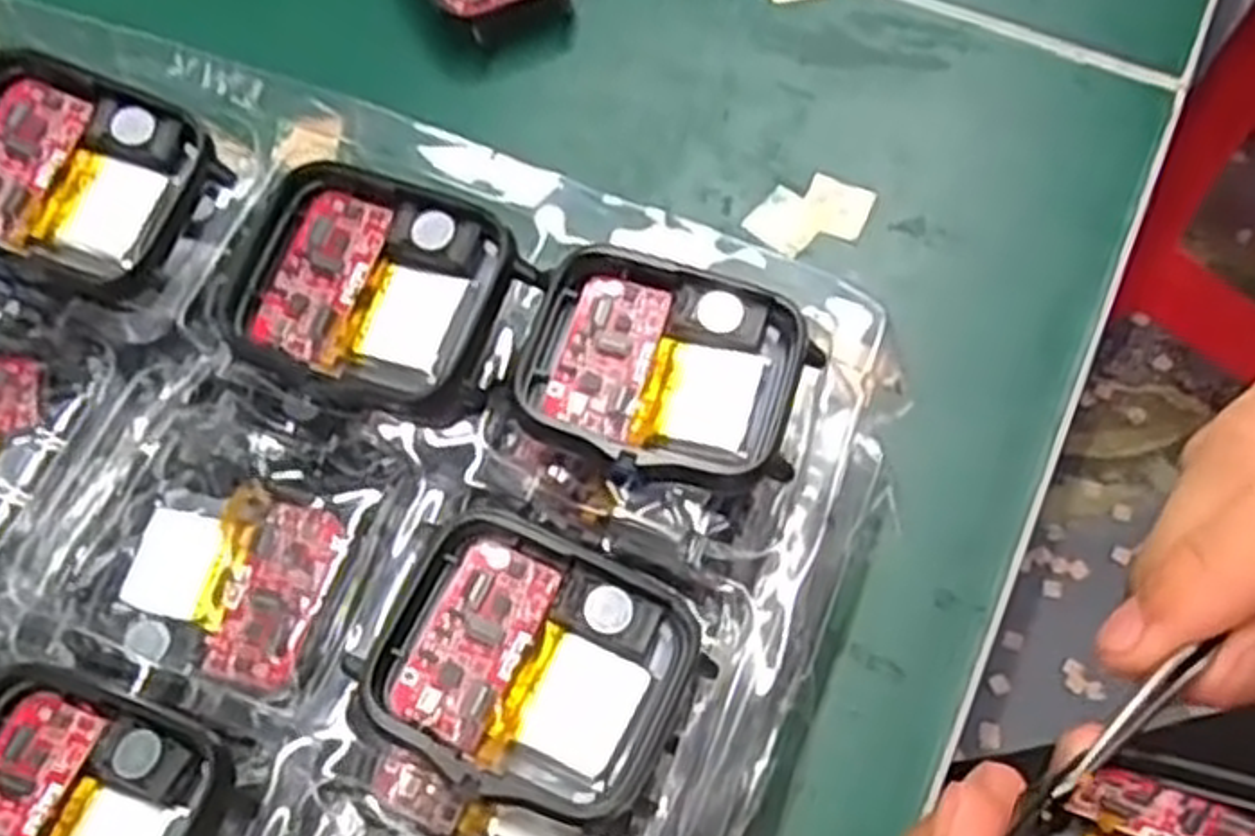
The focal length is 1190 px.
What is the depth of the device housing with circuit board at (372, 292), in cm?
19.5
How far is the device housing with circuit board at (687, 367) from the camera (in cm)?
19.3
